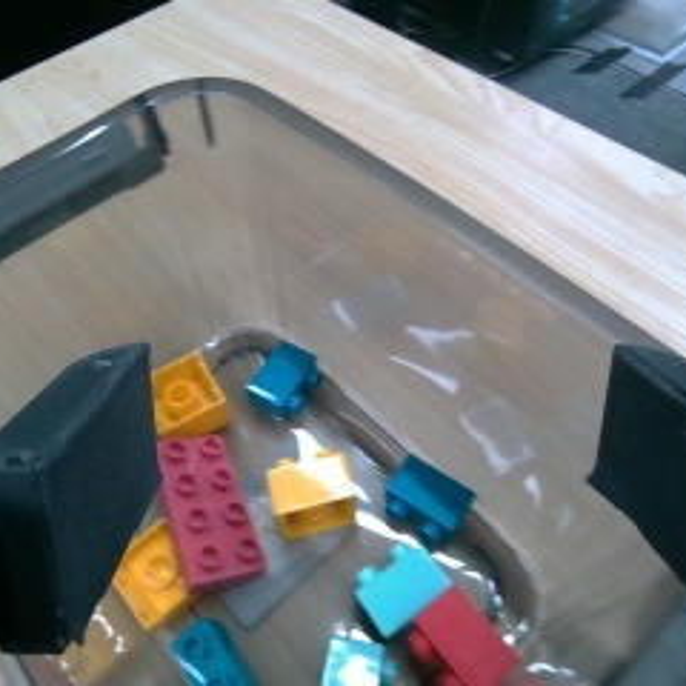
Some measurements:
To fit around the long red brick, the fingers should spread 30 mm.
